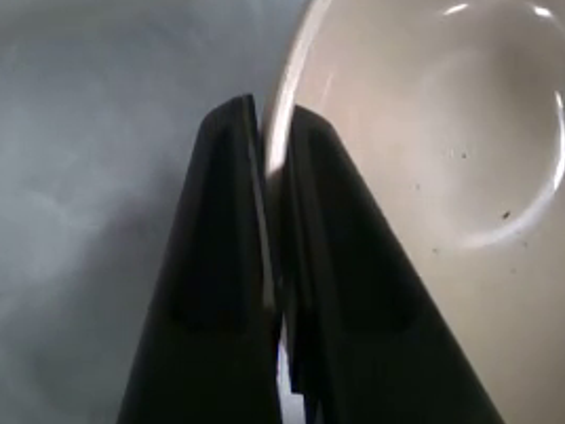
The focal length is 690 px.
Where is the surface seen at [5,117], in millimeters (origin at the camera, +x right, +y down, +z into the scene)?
(-280, -95, 667)

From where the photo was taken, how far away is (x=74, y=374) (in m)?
0.691

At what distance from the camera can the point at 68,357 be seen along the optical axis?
0.690 meters

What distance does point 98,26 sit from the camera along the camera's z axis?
678mm

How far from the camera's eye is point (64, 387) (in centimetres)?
69.2

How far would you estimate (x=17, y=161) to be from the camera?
2.204 feet

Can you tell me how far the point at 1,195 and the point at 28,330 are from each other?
0.139 meters

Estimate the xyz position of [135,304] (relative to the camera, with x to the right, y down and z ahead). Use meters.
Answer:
(-0.151, 0.095, 0.705)

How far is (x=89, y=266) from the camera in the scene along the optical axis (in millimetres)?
690

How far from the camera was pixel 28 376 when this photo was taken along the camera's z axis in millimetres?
684

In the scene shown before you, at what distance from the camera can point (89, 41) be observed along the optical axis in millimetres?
680

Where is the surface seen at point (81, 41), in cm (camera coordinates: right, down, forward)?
(-20.6, -17.5, 67.8)

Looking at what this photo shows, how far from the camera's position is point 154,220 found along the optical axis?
703 millimetres
